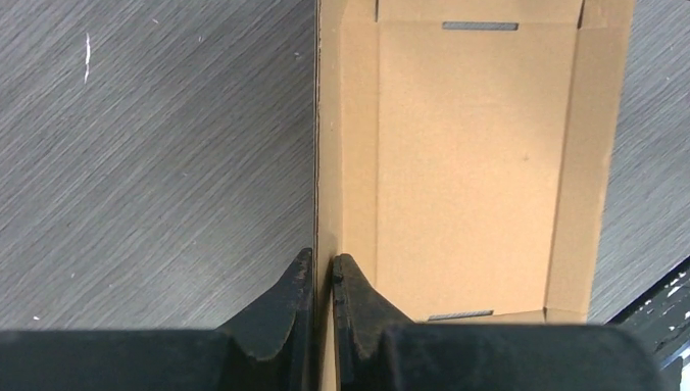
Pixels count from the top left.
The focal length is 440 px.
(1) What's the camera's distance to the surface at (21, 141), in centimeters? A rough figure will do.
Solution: About 24 centimeters.
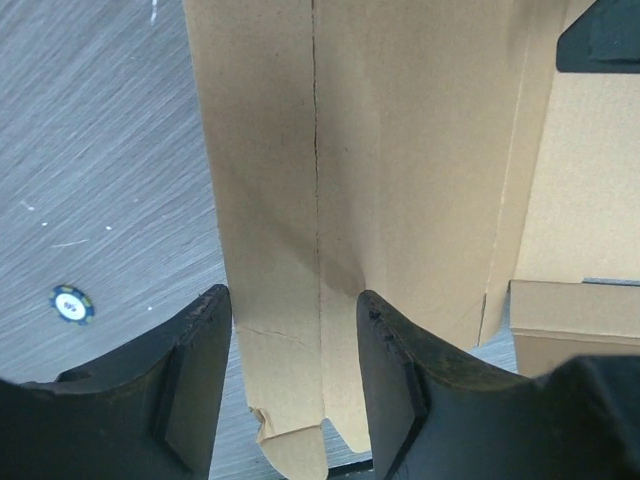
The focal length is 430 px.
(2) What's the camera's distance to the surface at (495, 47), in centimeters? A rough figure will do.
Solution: About 18 centimeters.
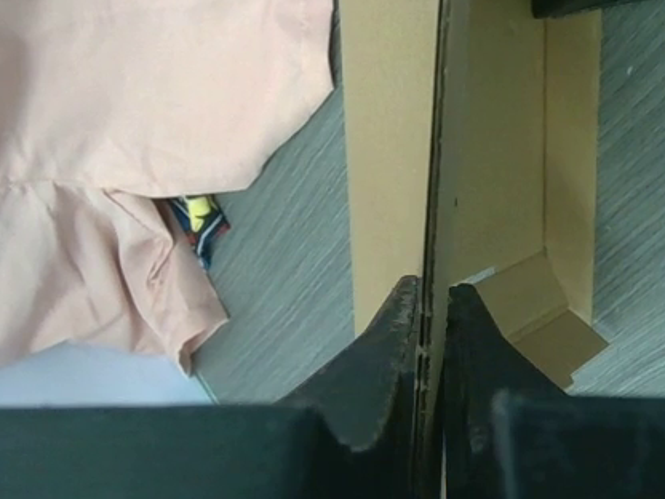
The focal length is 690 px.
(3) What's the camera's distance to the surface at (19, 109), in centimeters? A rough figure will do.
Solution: About 49 centimeters.
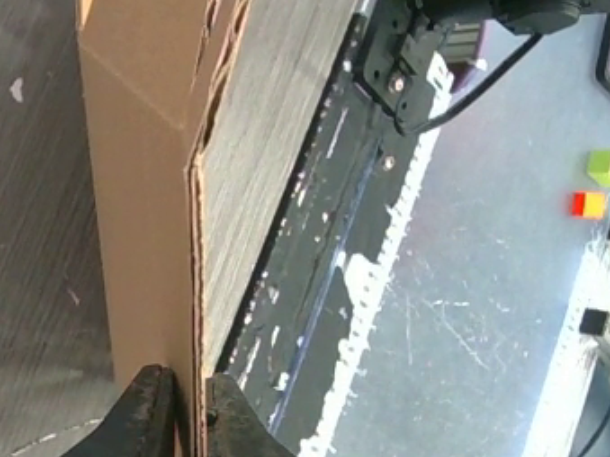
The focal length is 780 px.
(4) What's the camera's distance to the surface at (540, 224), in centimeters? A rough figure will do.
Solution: About 79 centimeters.
